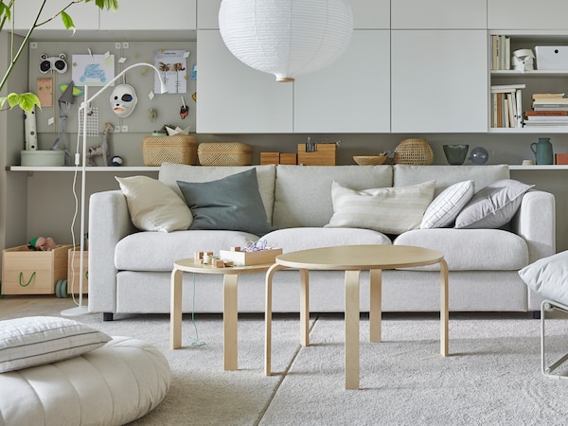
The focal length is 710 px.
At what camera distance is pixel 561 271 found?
2619mm

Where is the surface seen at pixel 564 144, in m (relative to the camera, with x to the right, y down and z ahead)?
(2.05, -0.50, 5.14)

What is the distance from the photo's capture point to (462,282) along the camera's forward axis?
371 centimetres

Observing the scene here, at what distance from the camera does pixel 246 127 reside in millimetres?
4859

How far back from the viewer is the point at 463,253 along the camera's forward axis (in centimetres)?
366

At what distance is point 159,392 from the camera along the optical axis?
7.30 feet

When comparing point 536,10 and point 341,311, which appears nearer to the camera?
point 341,311

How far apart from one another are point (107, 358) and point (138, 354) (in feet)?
0.40

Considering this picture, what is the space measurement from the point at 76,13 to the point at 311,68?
7.12ft

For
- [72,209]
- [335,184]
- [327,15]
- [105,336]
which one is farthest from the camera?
[72,209]

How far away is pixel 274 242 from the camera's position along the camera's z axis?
12.3 ft

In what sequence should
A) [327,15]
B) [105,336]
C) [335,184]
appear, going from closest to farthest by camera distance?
[105,336] < [327,15] < [335,184]

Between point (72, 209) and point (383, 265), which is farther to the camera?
point (72, 209)

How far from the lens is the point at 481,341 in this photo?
3.22 metres

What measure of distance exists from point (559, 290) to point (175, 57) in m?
3.52

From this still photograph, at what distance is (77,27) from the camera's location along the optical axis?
477 cm

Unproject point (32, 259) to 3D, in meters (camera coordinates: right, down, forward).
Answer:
(-1.65, 0.31, 4.64)

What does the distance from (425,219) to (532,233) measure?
57cm

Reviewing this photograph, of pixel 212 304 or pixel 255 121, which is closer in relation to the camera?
pixel 212 304

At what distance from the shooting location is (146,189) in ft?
13.3

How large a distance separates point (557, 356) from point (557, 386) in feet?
1.59

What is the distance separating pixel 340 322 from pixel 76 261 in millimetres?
1899

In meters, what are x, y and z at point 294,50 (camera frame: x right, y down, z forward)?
(0.05, -0.77, 3.37)
